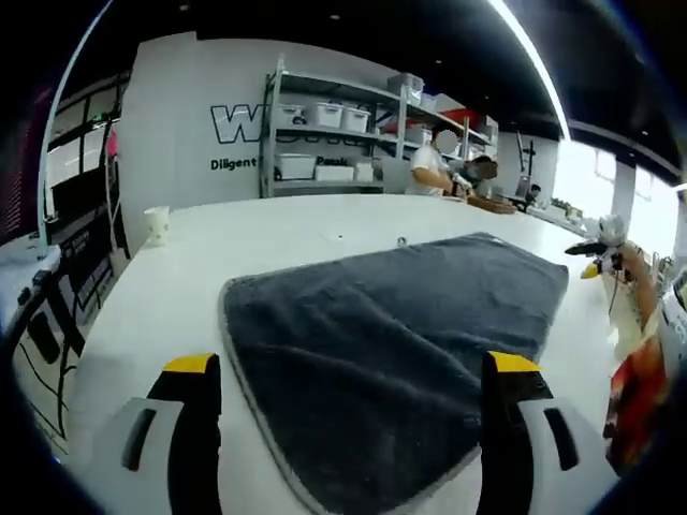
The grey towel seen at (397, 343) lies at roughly 21 centimetres from the camera.
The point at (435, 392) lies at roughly 16 centimetres from the camera.
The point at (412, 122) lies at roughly 312 centimetres from the camera.
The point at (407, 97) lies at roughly 231 centimetres from the camera.
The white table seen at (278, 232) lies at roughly 51 centimetres from the camera.
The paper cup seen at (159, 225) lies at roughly 38 centimetres from the camera.
